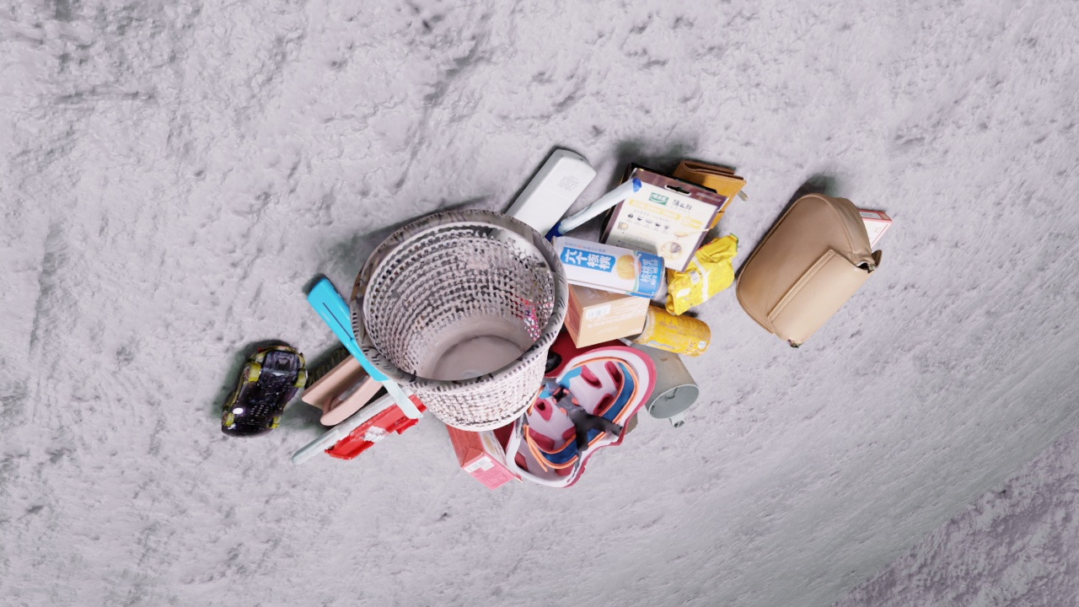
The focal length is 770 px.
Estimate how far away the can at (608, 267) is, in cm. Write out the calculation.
Edges: (554, 249), (664, 271)
Physical size ≈ 13.2 cm
Size in pixels = √((664 - 554)² + (271 - 249)²) = 112 px
Depth = focal length × physical size / size in pixels = 770 × 13.2 / 112 = 90.8 cm
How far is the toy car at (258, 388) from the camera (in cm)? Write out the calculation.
Edges: (291, 346), (232, 436)
Physical size ≈ 13.1 cm
Size in pixels = √((291 - 232)² + (436 - 346)²) = 108 px
Depth = focal length × physical size / size in pixels = 770 × 13.1 / 108 = 93.4 cm
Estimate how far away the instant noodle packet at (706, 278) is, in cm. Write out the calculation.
Edges: (734, 235), (668, 311)
Physical size ≈ 13.7 cm
Size in pixels = √((734 - 668)² + (311 - 235)²) = 101 px
Depth = focal length × physical size / size in pixels = 770 × 13.7 / 101 = 104.4 cm
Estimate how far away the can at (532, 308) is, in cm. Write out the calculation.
Edges: (534, 265), (534, 342)
Physical size ≈ 9.7 cm
Size in pixels = 342 - 265 = 77 px
Depth = focal length × physical size / size in pixels = 770 × 9.7 / 77 = 97.0 cm
